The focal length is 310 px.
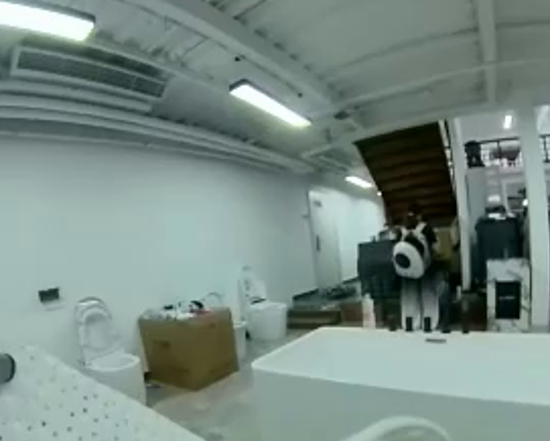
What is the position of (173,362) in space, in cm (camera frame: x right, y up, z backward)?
(-99.0, -129.4, -258.7)

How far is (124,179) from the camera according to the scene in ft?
10.408

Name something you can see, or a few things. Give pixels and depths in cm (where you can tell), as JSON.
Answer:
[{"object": "bathtub", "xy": [457, 403], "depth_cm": 75.8}, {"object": "mat", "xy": [43, 433]}]

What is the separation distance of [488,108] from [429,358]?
12.325 feet

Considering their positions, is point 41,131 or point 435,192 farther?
point 435,192

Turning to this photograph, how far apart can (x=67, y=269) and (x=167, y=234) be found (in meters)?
1.172

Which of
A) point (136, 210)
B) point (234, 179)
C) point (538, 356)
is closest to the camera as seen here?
point (538, 356)

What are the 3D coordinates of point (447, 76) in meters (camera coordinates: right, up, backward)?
(1.695, 1.561, -2.875)

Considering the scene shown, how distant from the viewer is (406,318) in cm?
310.7

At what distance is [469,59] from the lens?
2883 millimetres

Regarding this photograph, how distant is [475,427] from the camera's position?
707mm

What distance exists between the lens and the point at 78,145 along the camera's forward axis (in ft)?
9.307

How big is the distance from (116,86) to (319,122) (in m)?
2.666

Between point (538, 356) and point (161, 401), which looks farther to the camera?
point (161, 401)

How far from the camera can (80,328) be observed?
7.455 feet

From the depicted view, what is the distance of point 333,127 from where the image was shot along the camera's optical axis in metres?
4.551

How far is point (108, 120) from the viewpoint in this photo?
2.773 meters

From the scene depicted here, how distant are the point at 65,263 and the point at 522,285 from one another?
4563 millimetres
